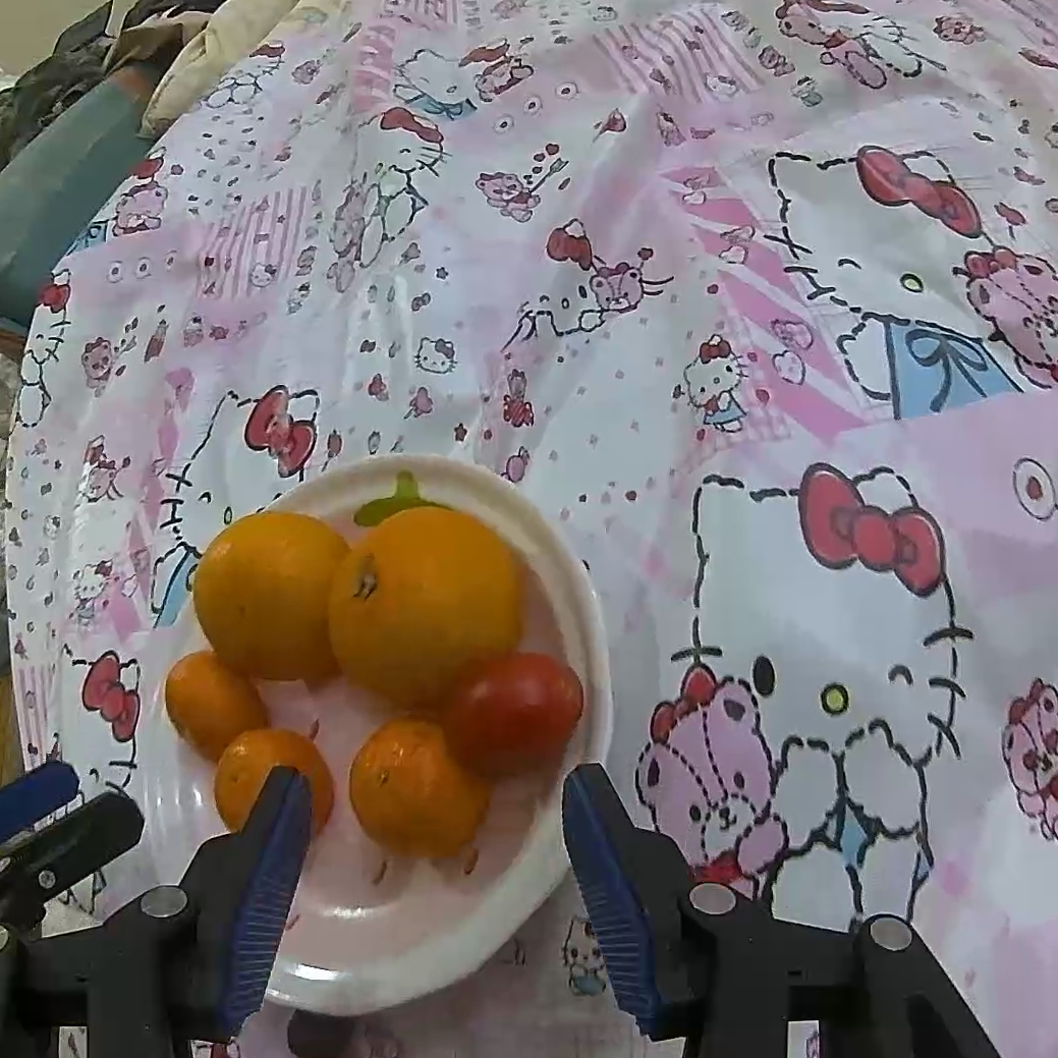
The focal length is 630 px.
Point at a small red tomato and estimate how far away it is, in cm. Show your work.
Location: (512, 715)
Edge pixels: (499, 658), (528, 768)
Size in the image = sqrt((528 - 499)^2 + (768 - 658)^2) = 114 px
Physical size ≈ 3.0 cm
Distance = focal length * physical size / size in the image = 630 * 3.0 / 114 = 16.6 cm
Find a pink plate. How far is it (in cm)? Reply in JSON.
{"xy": [383, 931], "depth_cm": 18.3}
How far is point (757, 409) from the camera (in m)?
0.162
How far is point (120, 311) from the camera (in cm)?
38.3
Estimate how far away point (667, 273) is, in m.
0.200
